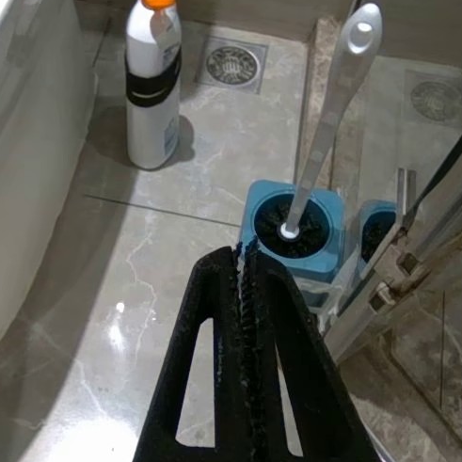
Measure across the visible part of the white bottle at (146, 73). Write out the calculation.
Actual size ≈ 6.5 cm
Endpoints: (126, 73), (180, 73)
Apparent size = 180 − 126 = 54 px
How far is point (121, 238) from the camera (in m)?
0.806
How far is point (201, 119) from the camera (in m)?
0.898
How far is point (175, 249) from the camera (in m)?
0.804
